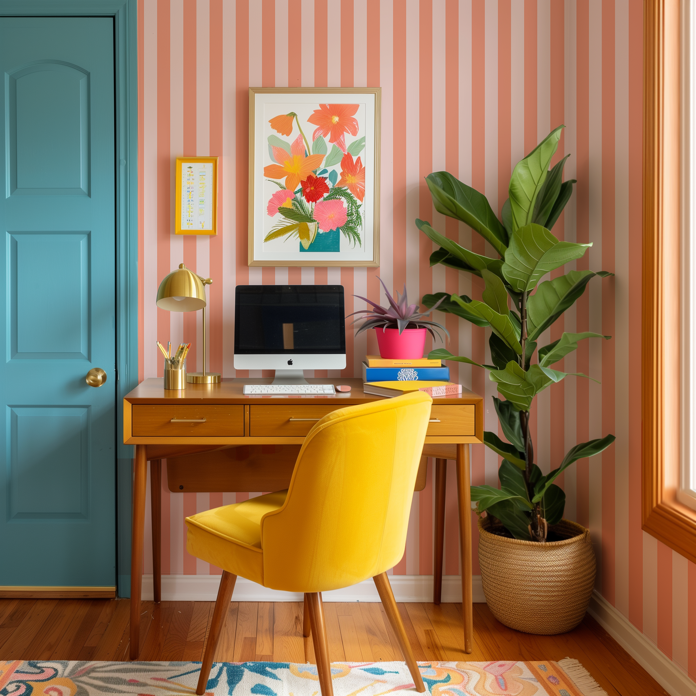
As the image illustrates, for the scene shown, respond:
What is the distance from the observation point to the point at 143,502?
1809mm

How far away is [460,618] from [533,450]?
712 millimetres

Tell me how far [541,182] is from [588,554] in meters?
1.30

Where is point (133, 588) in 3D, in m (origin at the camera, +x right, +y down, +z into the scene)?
(-0.68, 0.77, 1.81)

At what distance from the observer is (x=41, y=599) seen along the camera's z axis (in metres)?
2.23

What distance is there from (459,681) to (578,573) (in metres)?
0.56

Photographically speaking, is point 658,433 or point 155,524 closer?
point 658,433

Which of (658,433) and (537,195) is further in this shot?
(537,195)

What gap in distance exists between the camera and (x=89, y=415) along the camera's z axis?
224cm

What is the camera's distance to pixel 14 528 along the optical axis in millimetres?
2238

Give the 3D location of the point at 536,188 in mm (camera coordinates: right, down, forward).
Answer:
(654, -554, 1967)

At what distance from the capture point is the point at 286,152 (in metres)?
2.23

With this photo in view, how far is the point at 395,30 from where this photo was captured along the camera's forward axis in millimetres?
2250

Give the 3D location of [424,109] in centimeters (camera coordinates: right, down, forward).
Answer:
(31, -95, 226)

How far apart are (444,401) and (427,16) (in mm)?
1544

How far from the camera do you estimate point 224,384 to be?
2092 millimetres

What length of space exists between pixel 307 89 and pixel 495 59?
2.51 ft

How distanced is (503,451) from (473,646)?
2.17 feet

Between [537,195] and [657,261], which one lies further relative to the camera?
[537,195]

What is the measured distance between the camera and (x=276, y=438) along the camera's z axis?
182 centimetres

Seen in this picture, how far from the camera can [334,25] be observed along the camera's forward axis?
7.34ft
